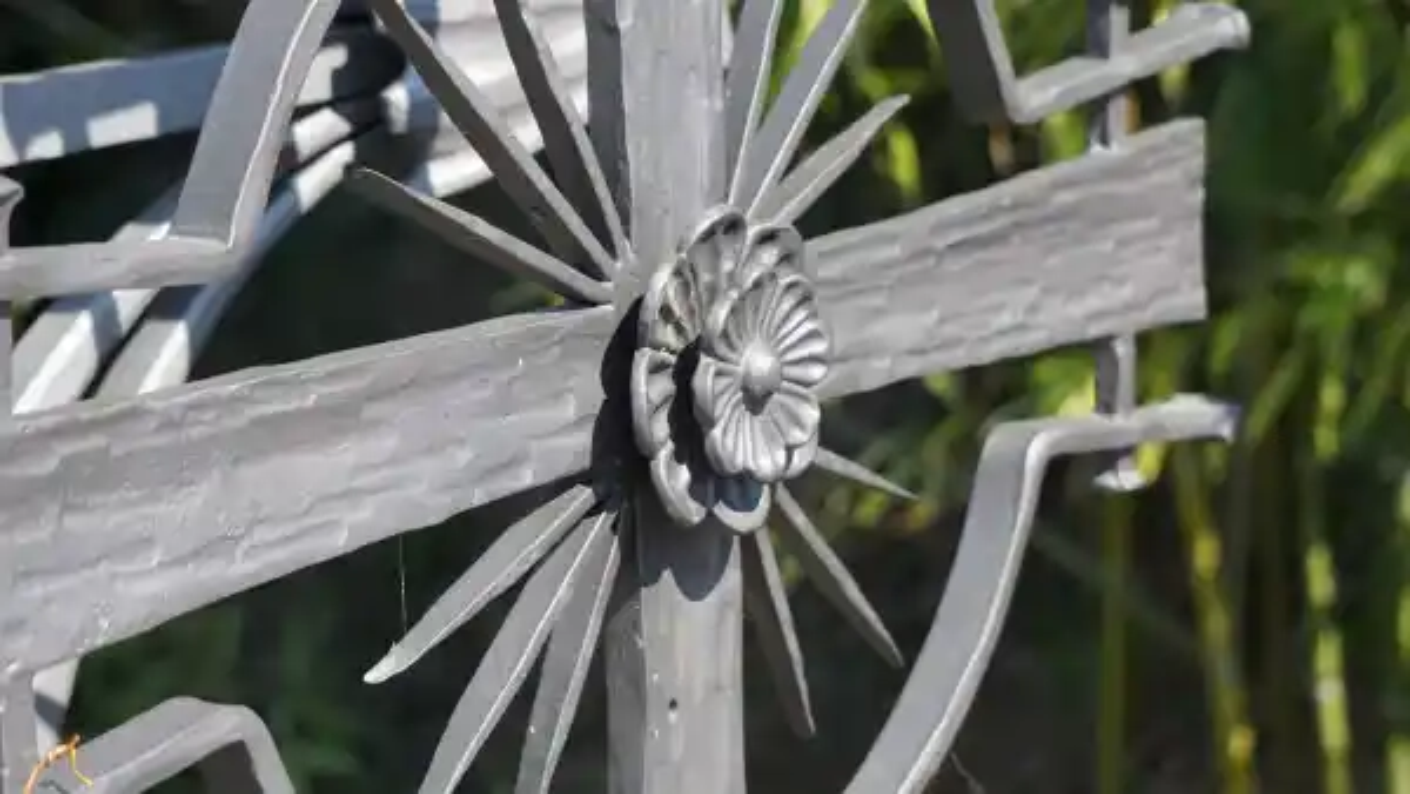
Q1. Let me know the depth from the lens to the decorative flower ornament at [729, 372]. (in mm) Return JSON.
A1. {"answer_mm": 936}

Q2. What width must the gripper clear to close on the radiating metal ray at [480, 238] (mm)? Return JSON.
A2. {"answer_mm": 10}

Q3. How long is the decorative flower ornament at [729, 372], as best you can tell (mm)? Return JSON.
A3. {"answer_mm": 88}

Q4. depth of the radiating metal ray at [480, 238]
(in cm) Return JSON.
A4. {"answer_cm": 89.6}

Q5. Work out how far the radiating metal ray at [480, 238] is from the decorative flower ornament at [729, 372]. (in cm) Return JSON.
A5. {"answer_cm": 8.8}

